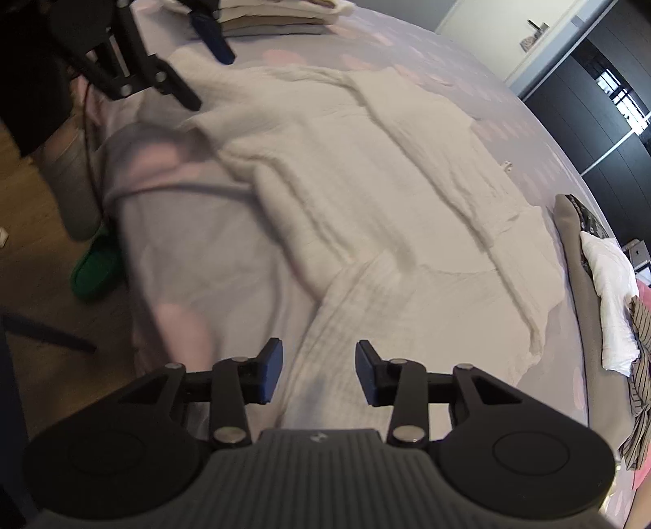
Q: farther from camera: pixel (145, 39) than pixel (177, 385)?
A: yes
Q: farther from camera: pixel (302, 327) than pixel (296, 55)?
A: no
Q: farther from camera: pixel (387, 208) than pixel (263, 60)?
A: no
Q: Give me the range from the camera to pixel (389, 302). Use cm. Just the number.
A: 22.1
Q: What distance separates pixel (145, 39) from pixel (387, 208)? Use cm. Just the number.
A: 45.0
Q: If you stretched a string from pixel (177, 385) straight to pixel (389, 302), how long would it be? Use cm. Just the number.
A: 17.3
